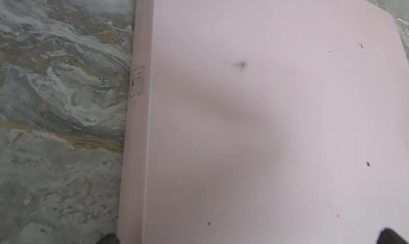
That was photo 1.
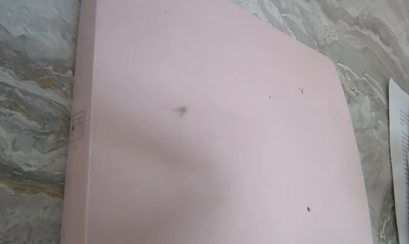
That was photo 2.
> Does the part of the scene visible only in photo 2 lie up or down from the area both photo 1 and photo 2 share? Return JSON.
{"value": "up"}
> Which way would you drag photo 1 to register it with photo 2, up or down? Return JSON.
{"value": "down"}
